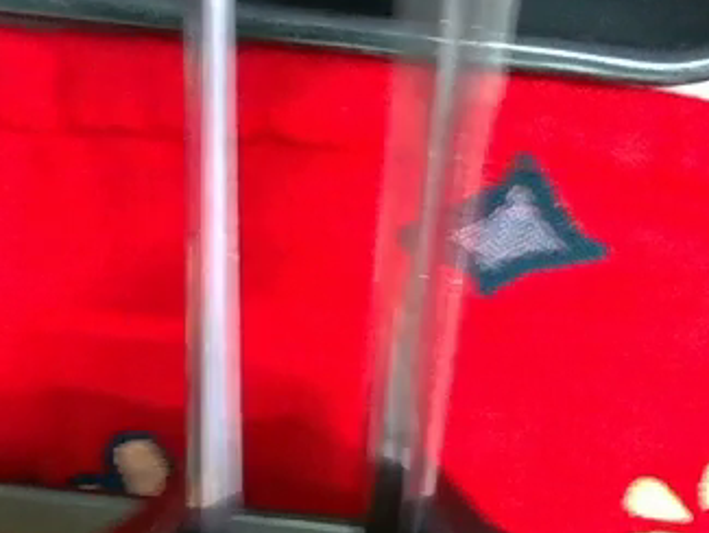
Prompt: Estimate the distance from the camera to the spot at pixel (426, 101).
Response: about 6.3 in

Prompt: Please tell me the depth of the spot at pixel (659, 433) as seen from the camera.
Response: about 7.4 in

Prompt: How far from the camera would you say the spot at pixel (668, 105) is?
Response: about 6.5 in

Prompt: does the spot at pixel (433, 123) sit further than 3 in away from the lens
True or false?
Response: true

Prompt: What distance is the spot at pixel (149, 173) from the camera at?
Response: about 6.5 in

Prompt: What's the depth to the spot at pixel (299, 116)?
Response: about 6.3 in

